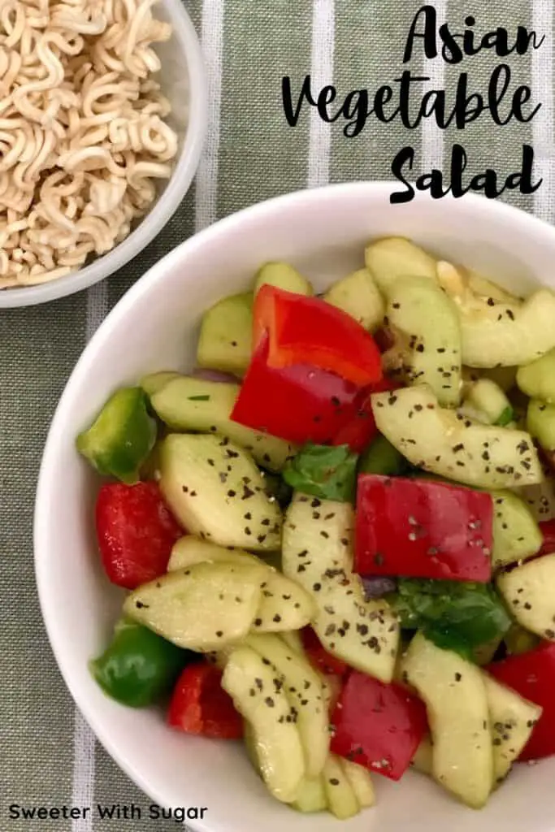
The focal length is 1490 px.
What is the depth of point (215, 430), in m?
0.369
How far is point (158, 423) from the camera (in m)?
0.380
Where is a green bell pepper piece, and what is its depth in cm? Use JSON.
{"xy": [138, 665], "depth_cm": 36.2}
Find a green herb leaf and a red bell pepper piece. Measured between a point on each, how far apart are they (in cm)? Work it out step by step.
Green herb leaf: pixel (451, 613), depth: about 35.8 cm
Red bell pepper piece: pixel (295, 400), depth: about 35.9 cm
Gap in the image plane: about 6.3 cm
Depth gap = 35.9 - 35.8 = 0.1 cm
Total distance = sqrt(gap in the image plane^2 + depth gap^2) = sqrt(6.3^2 + 0.1^2) = 6.3 cm
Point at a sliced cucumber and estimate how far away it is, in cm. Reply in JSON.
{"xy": [339, 587], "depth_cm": 35.9}
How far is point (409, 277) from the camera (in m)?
0.370
